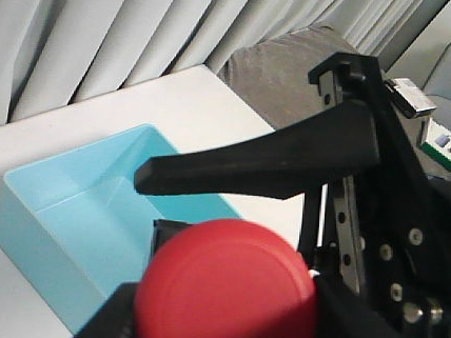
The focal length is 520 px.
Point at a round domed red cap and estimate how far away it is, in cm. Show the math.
Position in the image: (227, 305)
Edge pixels: (136, 315), (315, 315)
Size in the image = 315 - 136 = 179 px
Actual size ≈ 3.6 cm
Depth = focal length · actual size / size in the image = 520 · 3.6 / 179 = 10.5 cm
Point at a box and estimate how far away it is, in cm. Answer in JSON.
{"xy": [439, 142], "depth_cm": 144.5}
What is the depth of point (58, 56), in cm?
67.0
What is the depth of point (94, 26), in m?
0.666
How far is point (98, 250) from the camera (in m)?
0.643
